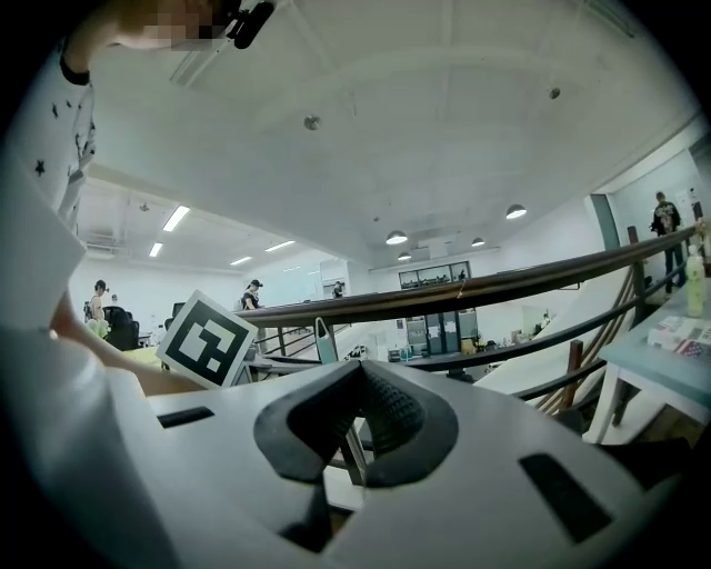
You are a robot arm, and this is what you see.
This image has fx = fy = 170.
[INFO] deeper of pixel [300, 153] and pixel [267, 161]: Pixel [300, 153]
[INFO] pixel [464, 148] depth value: 2.37 meters
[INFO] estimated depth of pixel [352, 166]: 2.91 meters
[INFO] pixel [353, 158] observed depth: 2.73 meters
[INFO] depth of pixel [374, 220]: 4.70 meters
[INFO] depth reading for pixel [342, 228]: 4.44 meters
